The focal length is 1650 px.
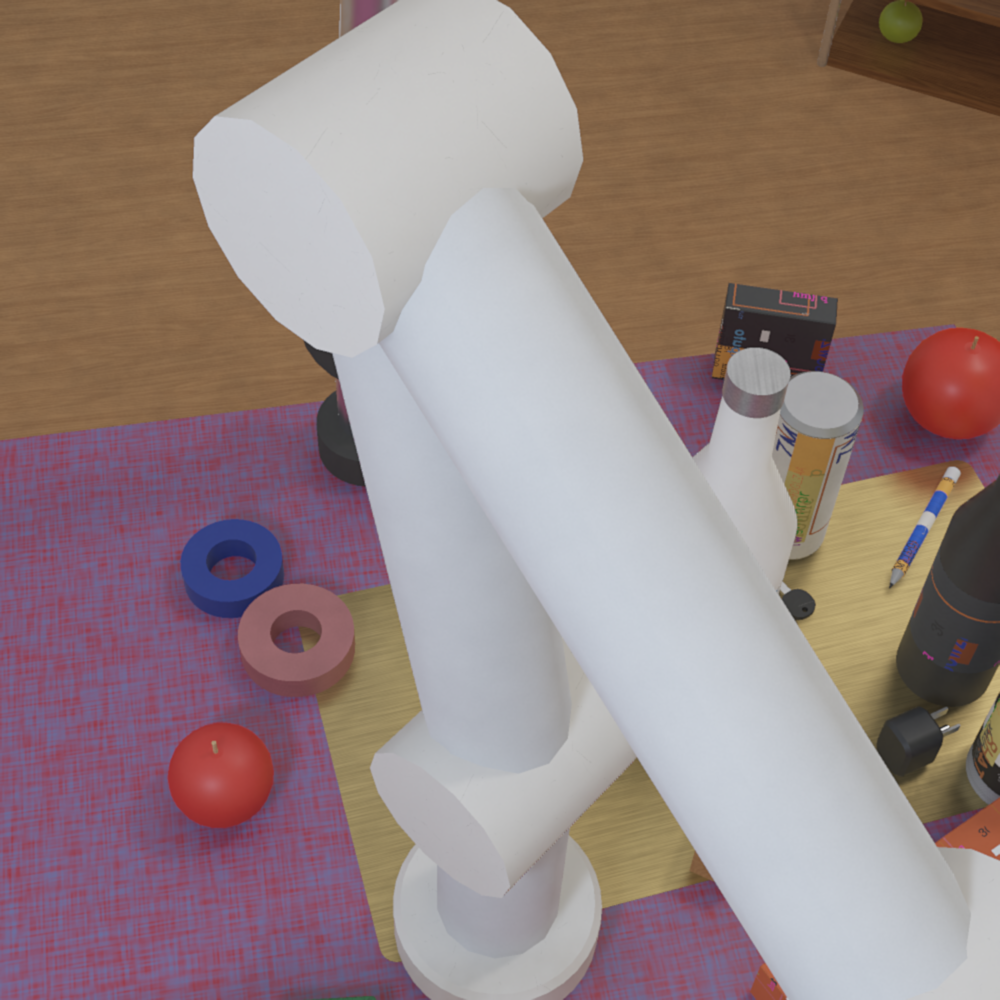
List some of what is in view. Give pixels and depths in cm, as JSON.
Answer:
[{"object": "can", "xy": [815, 450], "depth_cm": 99.2}, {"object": "charger", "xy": [912, 740], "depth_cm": 96.6}]

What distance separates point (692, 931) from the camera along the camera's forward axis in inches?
36.60

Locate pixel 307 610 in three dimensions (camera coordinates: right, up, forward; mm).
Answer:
(-120, -69, 1030)

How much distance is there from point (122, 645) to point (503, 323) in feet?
1.946

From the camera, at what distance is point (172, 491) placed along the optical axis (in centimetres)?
110.8

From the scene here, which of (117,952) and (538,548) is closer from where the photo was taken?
(538,548)

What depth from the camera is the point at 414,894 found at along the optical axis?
90.1 centimetres

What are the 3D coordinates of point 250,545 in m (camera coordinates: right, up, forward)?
(-0.160, -0.029, 1.059)

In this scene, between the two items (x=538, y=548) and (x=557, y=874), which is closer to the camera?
(x=538, y=548)

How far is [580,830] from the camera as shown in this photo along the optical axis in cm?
96.5

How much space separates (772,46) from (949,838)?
224.9cm

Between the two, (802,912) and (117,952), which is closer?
(802,912)

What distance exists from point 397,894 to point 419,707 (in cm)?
14.1

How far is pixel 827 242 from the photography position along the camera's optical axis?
8.628 feet

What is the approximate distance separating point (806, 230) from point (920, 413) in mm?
1577

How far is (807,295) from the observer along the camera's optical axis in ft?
3.720

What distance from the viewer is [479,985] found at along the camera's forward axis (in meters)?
0.871

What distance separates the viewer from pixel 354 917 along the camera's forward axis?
92.9 centimetres
